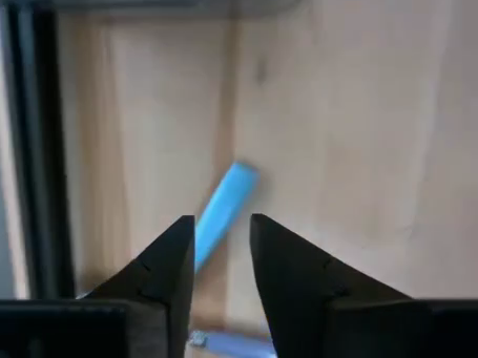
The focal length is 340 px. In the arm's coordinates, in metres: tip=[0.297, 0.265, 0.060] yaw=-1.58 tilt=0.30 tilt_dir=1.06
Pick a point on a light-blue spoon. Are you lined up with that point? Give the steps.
Light-blue spoon: pixel (224, 194)
Where the gripper would land: (250, 184)
Gap right in the image ≈ -0.013 m
Gap up in the image ≈ -0.005 m
Image right, in the arm's axes = (cos(yaw), sin(yaw)) = (cos(-1.58), sin(-1.58)) = (-0.009, -1.000)
Image up, in the arm's axes = (-sin(yaw), cos(yaw)) = (1.000, -0.009)
Move = gap right * image right + gap up * image up = -0.013 * (-0.009, -1.000) + (-0.005) * (1.000, -0.009) = (-0.005, 0.013) m
Goal = tip + move = (0.297, 0.265) + (-0.005, 0.013) = (0.292, 0.278) m
Distance to move = sqrt((-0.005)^2 + 0.013^2) = 0.014 m
Lined up (within 0.02 m)? 0.014 < 0.02, so yes
